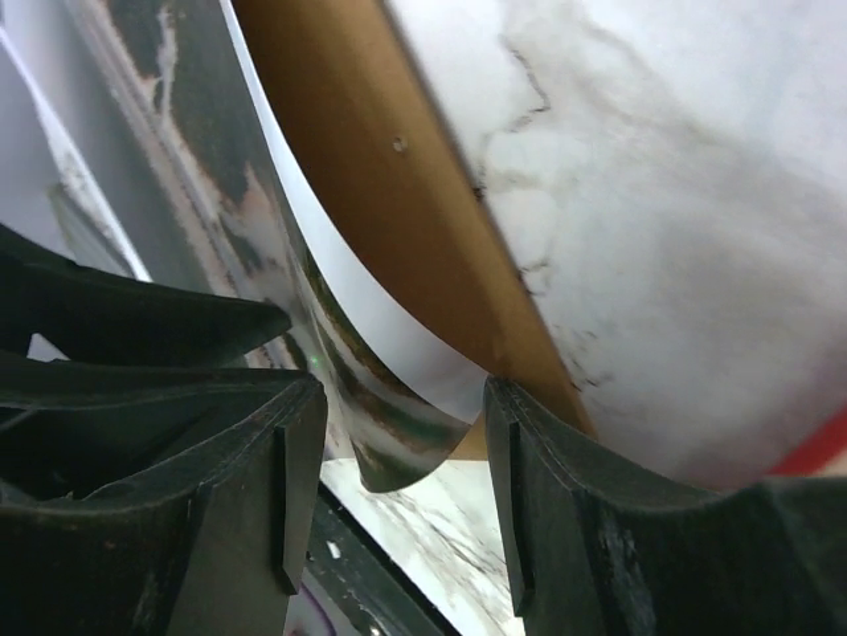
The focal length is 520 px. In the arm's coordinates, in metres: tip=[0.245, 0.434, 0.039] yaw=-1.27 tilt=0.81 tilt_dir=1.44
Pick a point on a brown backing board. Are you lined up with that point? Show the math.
Brown backing board: at (357, 146)
Where the gripper would land if lowered vertically: (417, 382)
Gap right in the image ≈ -0.033 m
Gap up in the image ≈ 0.060 m
Image right, in the arm's axes = (cos(yaw), sin(yaw)) = (cos(-1.27), sin(-1.27)) = (0.296, -0.955)
Image up, in the arm's axes = (-sin(yaw), cos(yaw)) = (0.955, 0.296)
Move = gap right × image right + gap up × image up = -0.033 × (0.296, -0.955) + 0.060 × (0.955, 0.296) = (0.048, 0.049) m
New position = tip + move = (0.245, 0.434) + (0.048, 0.049) = (0.293, 0.483) m
Length of the move = √(0.048² + 0.049²) = 0.069 m
Lined up (within 0.02 m)? 0.069 ≥ 0.02, so no
